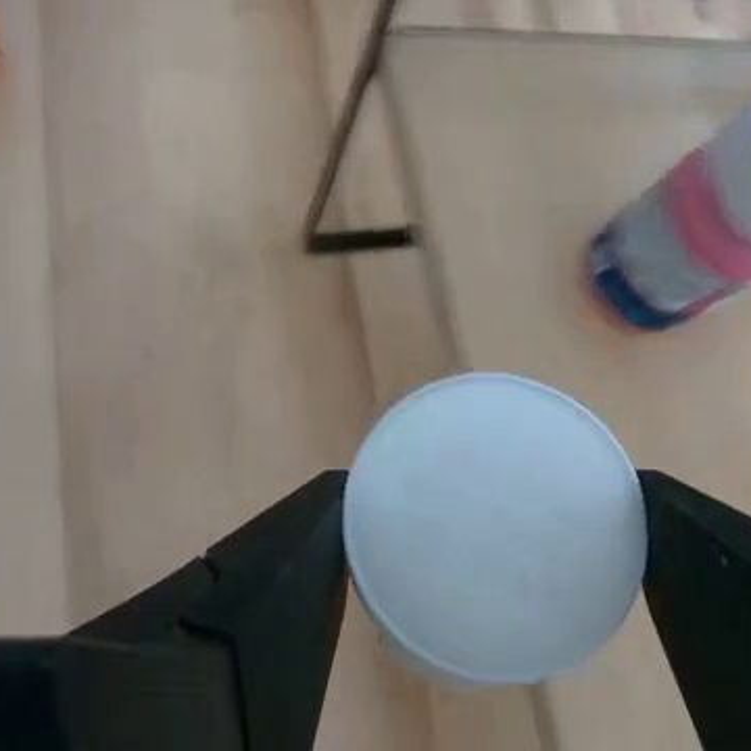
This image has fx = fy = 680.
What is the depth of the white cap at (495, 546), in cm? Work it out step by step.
Real size ~ 4.4 cm
Endpoints: (495, 374), (495, 683)
Apparent size = 683 - 374 = 309 px
Distance = focal length * real size / apparent size = 680 * 4.4 / 309 = 9.7 cm
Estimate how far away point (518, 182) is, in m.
0.208
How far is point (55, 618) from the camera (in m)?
0.265
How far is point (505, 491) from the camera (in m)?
0.098
